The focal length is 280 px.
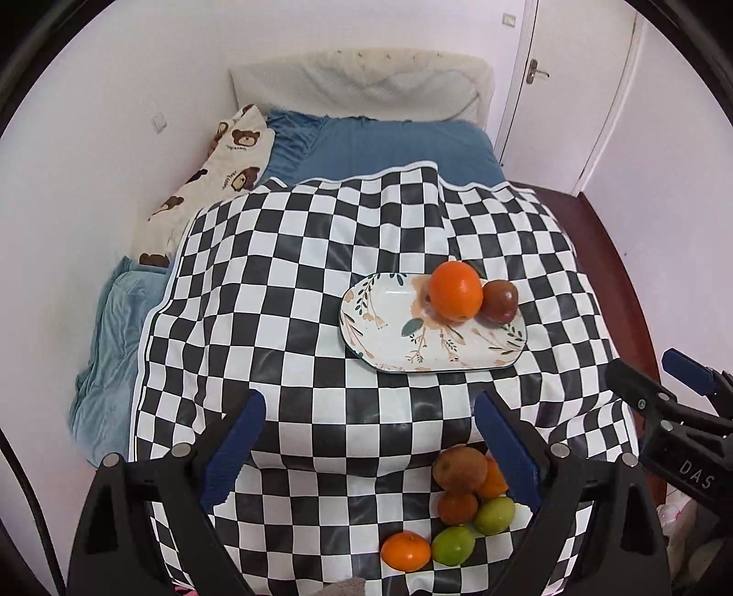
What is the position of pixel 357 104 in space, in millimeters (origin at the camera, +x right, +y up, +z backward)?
(-59, 1217, -1338)

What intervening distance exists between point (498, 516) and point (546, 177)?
2322 millimetres

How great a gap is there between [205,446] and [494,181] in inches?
52.30

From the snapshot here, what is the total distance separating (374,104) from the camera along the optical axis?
133.4cm

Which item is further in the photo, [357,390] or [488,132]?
[488,132]

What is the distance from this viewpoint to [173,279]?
436 millimetres

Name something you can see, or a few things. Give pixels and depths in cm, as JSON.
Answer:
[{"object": "blue sheet", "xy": [394, 147], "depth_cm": 119.6}, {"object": "floral oval plate", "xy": [394, 330], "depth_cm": 38.5}, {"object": "checkered cloth", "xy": [298, 275], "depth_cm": 38.0}, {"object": "brown fruit", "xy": [459, 469], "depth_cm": 28.4}, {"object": "bear-print pillow", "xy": [216, 179], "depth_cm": 102.8}, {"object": "small mandarin", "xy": [406, 550], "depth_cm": 24.5}]

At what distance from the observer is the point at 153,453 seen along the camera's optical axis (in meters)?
0.29

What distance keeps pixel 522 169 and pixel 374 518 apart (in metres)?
2.27

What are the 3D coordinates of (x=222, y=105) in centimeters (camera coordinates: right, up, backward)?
(-85.2, 120.5, -115.3)

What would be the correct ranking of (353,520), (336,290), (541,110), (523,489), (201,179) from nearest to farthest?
(523,489), (353,520), (336,290), (201,179), (541,110)

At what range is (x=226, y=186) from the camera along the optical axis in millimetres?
1029

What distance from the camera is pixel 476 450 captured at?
1.005ft

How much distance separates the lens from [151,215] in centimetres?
86.4

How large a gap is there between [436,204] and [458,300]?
186mm

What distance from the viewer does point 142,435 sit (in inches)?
11.67

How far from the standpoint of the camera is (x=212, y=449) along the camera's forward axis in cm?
7.0

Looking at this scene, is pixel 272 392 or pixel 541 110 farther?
pixel 541 110
